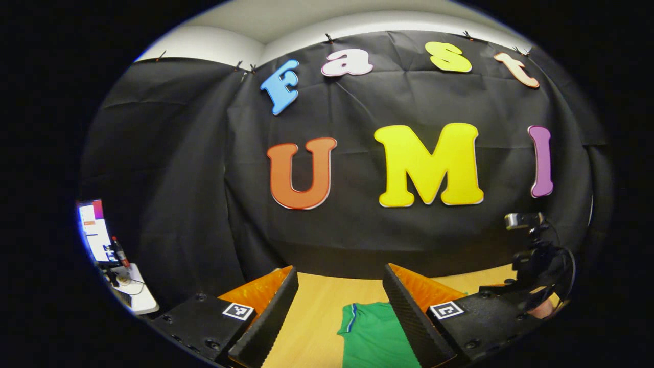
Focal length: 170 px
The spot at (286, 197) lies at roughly 24 inches from the camera.
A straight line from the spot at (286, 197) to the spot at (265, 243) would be 10 inches long.
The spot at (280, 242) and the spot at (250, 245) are 8 inches apart.
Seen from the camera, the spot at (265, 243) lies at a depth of 25 inches.
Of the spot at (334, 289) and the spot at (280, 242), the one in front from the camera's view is the spot at (334, 289).
